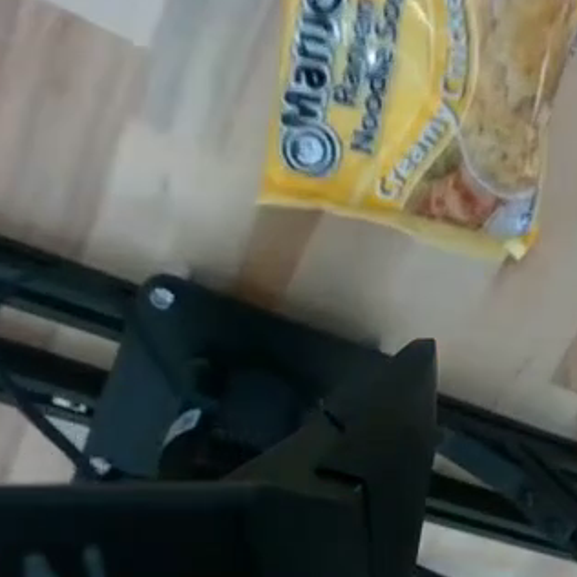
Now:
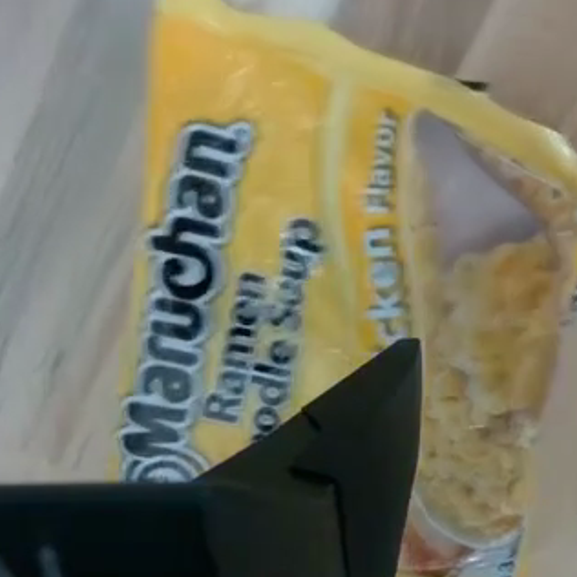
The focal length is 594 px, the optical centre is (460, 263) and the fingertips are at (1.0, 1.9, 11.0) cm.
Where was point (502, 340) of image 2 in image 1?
[530, 44]
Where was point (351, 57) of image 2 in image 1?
out of view
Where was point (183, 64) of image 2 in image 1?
out of view
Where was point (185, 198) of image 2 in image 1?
out of view
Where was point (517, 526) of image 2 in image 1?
[534, 186]
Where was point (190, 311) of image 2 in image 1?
[325, 23]
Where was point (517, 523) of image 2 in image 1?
[534, 183]
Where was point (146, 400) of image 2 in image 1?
[296, 88]
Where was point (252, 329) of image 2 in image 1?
[365, 37]
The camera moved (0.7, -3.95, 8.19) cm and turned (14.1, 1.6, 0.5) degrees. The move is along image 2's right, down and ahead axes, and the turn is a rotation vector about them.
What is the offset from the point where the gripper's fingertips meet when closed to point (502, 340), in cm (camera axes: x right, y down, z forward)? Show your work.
In image 1: (530, 44)
Lens distortion: small
Without the rotation = (530, 44) rotated by (-14.1, -1.6, -0.5) degrees = (509, 199)
Shift in y = 199 − 340 = -141 px
Pixels from centre = 199 − 263 = -64 px
Depth = (focal length × move down − pixels from centre × move ahead) ÷ shift = (594 × (-3.95) − (-64) × 8.19) ÷ (-141) = (-2346.3 − (-524.16)) ÷ (-141) = -1822.14 ÷ (-141) = 12.9 cm
Right of the camera = (x − centre x) × depth ÷ focal length = (502 − 460) × 12.9 ÷ 594 = 0.9 cm
Down from the camera = (y − centre y) × depth ÷ focal length = (340 − 263) × 12.9 ÷ 594 = 1.7 cm
From the fingertips = (right, down, depth) − fingertips = (0.9, 1.7, 12.9) − (1.0, 1.9, 11.0) = (-0.1, -0.2, 1.9) cm
If I closed now, would that point be between the fingertips? no
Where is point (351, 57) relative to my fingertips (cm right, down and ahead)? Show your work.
In image 1: out of view, so can't triangulate
Depth ≈ 12.4 cm
Right of the camera = (x − centre x) × depth ÷ focal length = (351 − 460) × 12.4 ÷ 594 = -2.3 cm
Down from the camera = (y − centre y) × depth ÷ focal length = (57 − 263) × 12.4 ÷ 594 = -4.3 cm
From the fingertips = (right, down, depth) − fingertips = (-2.3, -4.3, 12.4) − (1.0, 1.9, 11.0) = (-3.3, -6.2, 1.4) cm
If I closed now, would that point be between the fingertips? no
